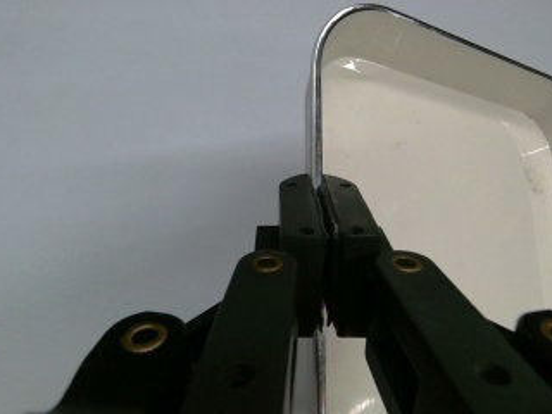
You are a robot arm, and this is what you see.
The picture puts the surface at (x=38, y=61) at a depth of 25 cm.
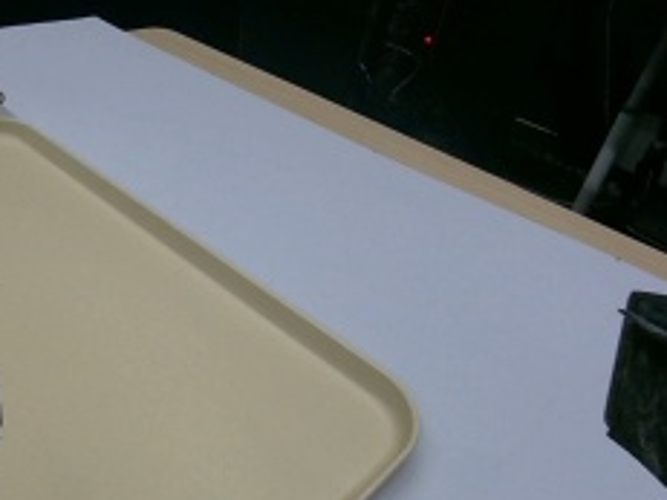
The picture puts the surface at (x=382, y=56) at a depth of 208 cm.
